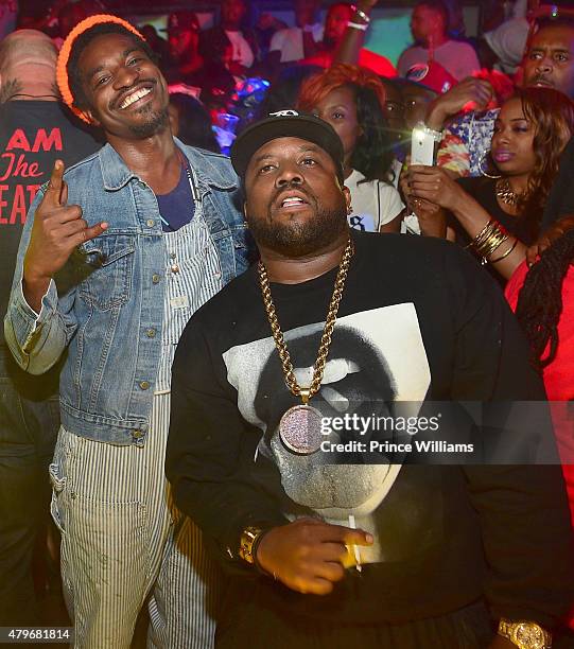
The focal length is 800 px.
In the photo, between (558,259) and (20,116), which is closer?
(558,259)

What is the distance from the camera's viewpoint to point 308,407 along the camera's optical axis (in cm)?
161

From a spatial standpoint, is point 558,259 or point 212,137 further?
point 212,137

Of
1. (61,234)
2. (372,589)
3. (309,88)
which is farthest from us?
(309,88)

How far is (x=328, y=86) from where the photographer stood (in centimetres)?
284

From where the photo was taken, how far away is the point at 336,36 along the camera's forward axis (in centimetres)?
443

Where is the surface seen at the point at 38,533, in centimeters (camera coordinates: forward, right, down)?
(297, -92, 78)

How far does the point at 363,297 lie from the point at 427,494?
414 mm

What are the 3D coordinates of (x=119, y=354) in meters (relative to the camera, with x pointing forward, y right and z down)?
(2.11, -0.44, 0.08)

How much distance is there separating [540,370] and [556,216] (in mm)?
493

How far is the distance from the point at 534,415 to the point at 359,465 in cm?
36

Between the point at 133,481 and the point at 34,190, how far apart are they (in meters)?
0.92

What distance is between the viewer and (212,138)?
3230 mm

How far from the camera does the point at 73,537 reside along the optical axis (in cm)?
213

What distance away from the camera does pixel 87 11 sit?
2.99 m

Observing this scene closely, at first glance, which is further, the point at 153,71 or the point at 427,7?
the point at 427,7

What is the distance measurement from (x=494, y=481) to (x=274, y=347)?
1.67 ft

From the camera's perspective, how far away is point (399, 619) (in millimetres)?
1572

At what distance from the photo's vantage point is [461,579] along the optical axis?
1580mm

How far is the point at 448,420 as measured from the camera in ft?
5.29

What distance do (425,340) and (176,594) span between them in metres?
1.12

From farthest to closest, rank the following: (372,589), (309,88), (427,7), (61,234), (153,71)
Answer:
(427,7), (309,88), (153,71), (61,234), (372,589)

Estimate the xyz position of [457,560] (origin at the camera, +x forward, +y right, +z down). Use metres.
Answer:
(1.58, 0.34, 0.47)
